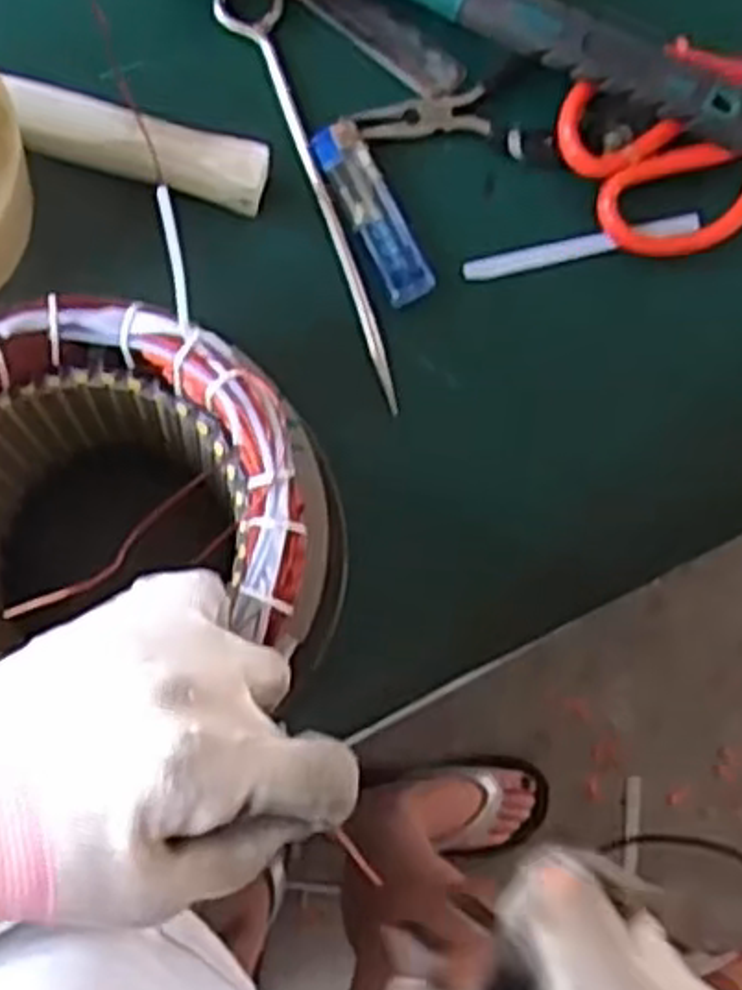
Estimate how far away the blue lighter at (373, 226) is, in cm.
51.7
